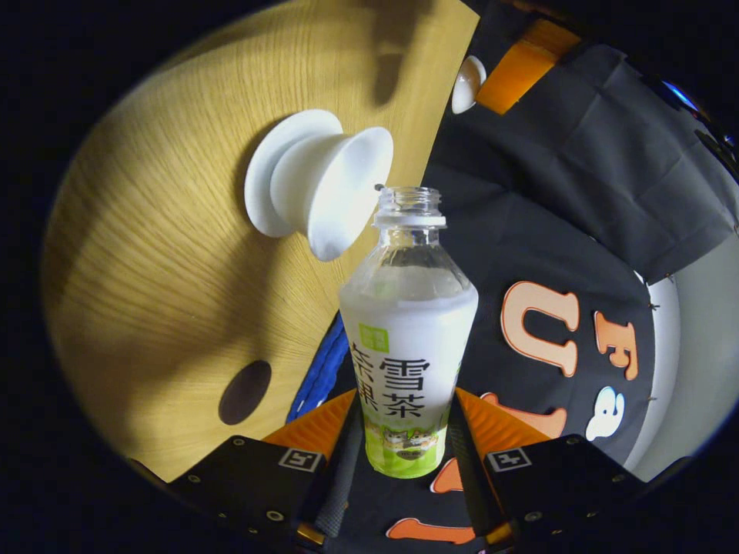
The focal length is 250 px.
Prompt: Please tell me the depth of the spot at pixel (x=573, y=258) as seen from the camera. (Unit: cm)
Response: 50.6 cm

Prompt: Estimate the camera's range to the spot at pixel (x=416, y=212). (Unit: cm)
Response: 8.7 cm

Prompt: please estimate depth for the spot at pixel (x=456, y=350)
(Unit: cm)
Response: 8.6 cm

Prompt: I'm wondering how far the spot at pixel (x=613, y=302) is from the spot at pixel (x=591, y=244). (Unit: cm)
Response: 21.7 cm

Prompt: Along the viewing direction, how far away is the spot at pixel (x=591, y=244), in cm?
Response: 49.2 cm

